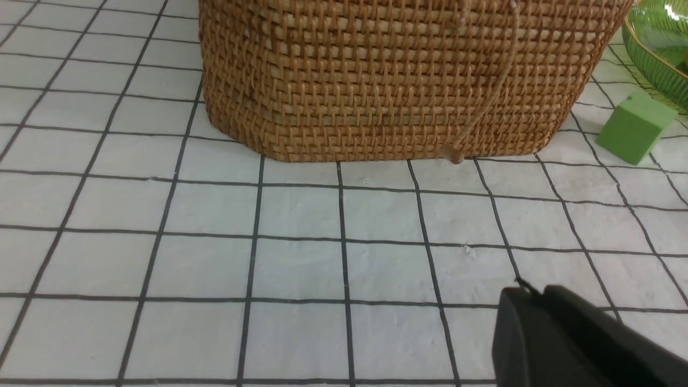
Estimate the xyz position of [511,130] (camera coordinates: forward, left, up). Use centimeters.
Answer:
(31.8, -10.8, 4.5)

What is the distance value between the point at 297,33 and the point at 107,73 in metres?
0.174

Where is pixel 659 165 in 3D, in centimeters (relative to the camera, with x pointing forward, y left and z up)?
(35.6, -22.9, 2.5)

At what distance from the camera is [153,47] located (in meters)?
0.373

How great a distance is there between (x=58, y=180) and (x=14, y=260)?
0.180 feet

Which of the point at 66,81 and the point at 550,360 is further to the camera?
the point at 66,81

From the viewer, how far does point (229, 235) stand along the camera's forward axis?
0.255 meters

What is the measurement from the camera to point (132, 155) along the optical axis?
28.7cm

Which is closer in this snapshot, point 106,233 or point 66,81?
point 106,233

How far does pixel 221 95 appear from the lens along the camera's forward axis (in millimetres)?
291

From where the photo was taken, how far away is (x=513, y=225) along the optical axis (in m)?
0.290

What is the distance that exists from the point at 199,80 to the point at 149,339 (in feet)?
0.665

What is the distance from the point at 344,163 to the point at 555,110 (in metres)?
0.141

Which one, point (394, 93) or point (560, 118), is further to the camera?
point (560, 118)

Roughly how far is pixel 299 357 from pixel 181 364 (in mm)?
49

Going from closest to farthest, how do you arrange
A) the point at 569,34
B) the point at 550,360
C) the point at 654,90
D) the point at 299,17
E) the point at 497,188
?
1. the point at 550,360
2. the point at 299,17
3. the point at 569,34
4. the point at 497,188
5. the point at 654,90

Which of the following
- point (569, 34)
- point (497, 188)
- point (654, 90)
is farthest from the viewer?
point (654, 90)

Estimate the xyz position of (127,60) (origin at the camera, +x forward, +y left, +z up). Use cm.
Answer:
(35.5, 15.9, 10.1)

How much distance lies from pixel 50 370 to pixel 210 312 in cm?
6.5

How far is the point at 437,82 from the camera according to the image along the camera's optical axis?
0.906 ft

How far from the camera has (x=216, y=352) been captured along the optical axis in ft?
0.689

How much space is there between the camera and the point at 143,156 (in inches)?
11.32

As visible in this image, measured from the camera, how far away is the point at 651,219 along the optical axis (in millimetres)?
313
